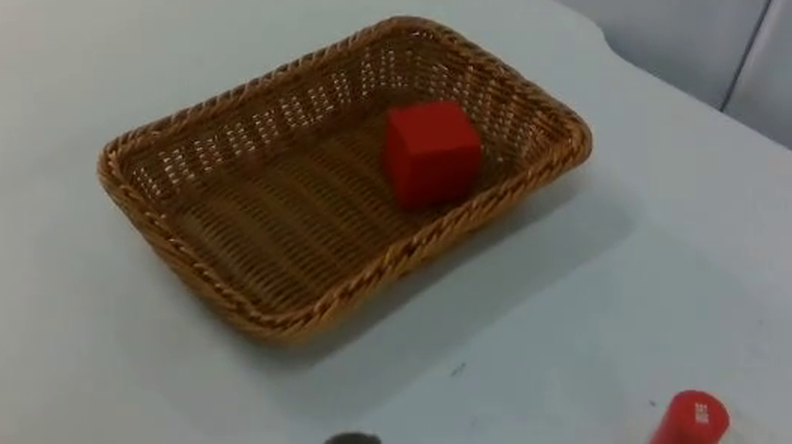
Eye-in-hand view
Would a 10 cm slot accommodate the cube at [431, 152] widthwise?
Yes
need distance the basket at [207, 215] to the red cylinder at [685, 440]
About 32.9 cm
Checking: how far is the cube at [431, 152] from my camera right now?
About 60.2 cm
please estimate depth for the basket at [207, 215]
About 63.0 cm
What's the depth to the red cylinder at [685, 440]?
About 47.0 cm
